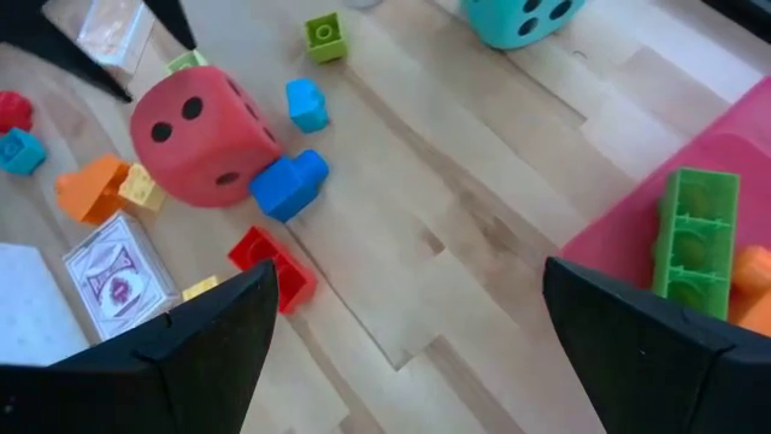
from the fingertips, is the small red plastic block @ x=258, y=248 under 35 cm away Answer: Yes.
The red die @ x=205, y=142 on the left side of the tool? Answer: Yes.
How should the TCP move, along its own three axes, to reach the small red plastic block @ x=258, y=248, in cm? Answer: Move the gripper 10.5 cm left, 7.1 cm down and 17.0 cm forward.
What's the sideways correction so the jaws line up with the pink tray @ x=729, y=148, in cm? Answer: Close to 22.9 cm right.
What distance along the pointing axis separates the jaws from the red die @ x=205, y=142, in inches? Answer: Roughly 6.7 in.
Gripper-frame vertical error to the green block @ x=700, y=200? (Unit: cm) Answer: The TCP, moving up or down in the gripper's frame to center on the green block @ x=700, y=200, needs to go 2.1 cm down.
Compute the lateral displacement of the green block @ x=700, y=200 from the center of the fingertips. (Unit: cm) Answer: About 18.6 cm right, I think.
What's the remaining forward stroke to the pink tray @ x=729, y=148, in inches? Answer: 6.8 in more.
